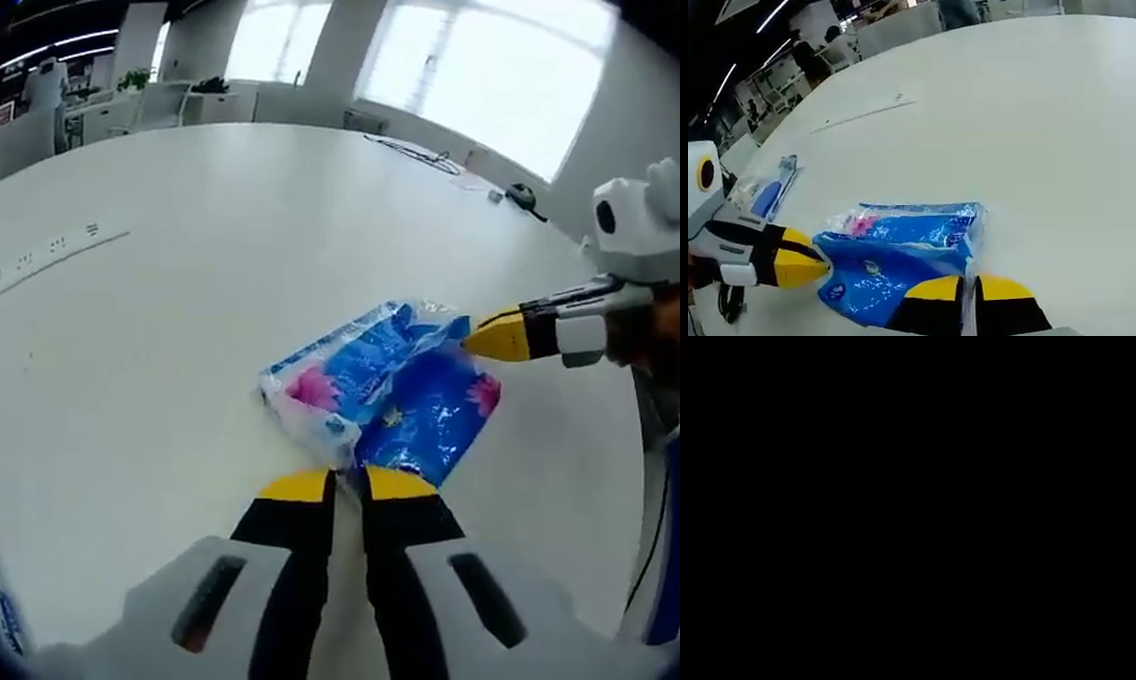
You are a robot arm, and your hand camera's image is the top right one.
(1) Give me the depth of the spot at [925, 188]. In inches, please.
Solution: 8.4 inches.
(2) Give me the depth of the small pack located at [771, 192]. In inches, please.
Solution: 14.3 inches.
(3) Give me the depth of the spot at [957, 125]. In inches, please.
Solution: 10.4 inches.
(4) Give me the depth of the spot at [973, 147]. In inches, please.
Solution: 8.8 inches.
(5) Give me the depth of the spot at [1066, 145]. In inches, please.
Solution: 6.8 inches.
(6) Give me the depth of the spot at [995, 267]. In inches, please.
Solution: 5.2 inches.
